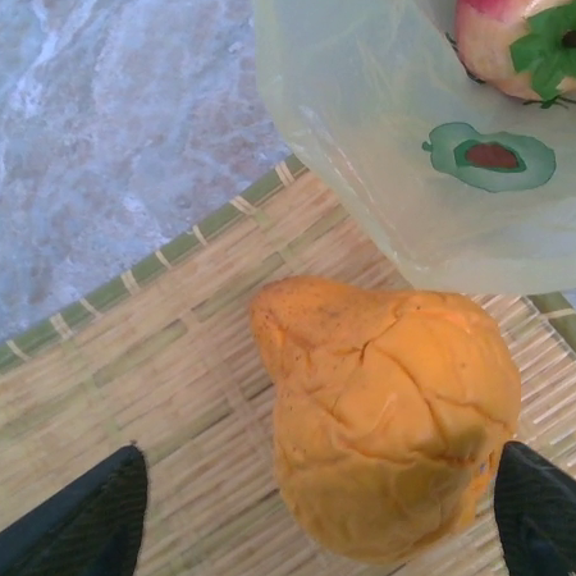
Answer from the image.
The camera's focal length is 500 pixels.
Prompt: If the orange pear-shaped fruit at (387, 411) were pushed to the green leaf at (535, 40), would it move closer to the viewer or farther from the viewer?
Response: farther

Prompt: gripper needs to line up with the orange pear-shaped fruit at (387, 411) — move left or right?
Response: right

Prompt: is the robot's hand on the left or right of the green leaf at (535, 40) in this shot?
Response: left

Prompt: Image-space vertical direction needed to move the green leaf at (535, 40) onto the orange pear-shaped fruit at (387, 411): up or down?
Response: down

